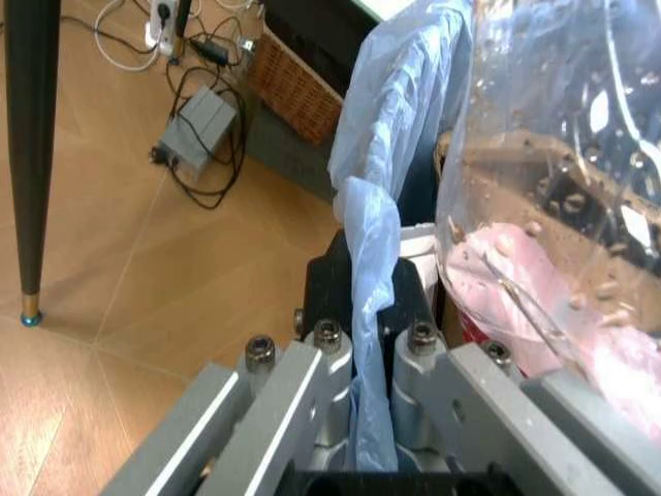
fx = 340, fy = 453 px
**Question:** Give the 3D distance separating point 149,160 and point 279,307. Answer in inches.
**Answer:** Close to 19.9in.

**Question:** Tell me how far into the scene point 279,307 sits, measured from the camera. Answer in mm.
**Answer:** About 1000mm.

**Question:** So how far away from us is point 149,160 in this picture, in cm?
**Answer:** Point 149,160 sits about 98.3cm away.

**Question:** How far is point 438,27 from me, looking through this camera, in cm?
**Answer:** Looks like 13.6cm.

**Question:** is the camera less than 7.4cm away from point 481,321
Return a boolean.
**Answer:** False

